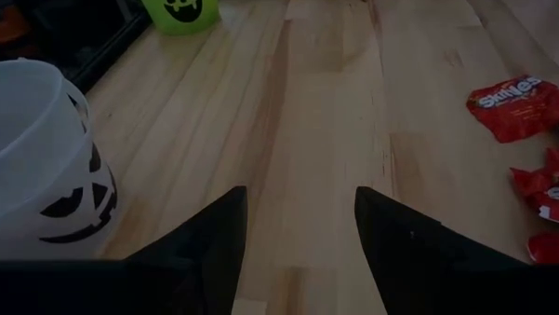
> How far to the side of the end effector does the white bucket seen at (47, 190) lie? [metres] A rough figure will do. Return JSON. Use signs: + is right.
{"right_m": -0.15}
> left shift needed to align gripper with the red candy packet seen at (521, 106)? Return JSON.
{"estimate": false}
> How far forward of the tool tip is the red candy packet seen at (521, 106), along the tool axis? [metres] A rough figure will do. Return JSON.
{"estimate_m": 0.18}
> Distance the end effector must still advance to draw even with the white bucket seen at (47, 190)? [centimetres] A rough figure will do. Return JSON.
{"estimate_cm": 7}
